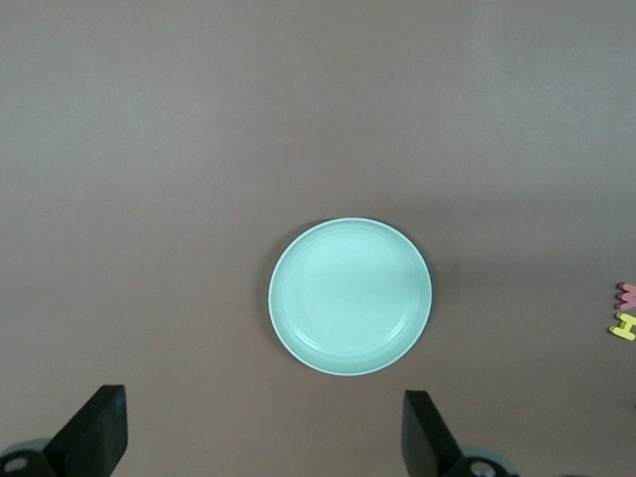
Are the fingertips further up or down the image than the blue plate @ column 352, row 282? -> Down.
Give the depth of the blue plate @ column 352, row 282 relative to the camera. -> 59.1 centimetres.
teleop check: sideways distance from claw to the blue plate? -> 8.2 centimetres right.
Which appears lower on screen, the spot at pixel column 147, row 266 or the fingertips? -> The fingertips.
